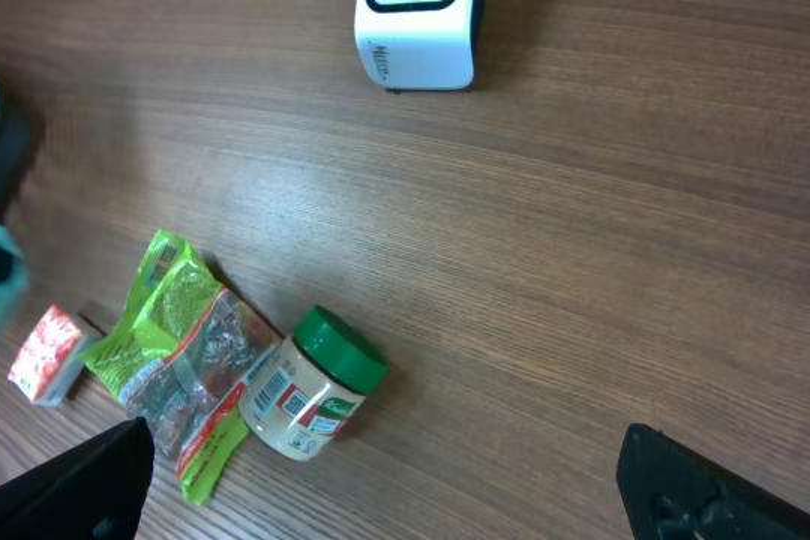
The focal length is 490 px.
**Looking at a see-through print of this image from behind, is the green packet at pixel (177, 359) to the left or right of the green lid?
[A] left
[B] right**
[B]

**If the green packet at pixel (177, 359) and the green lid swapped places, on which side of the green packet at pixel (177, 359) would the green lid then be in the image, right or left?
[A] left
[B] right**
[A]

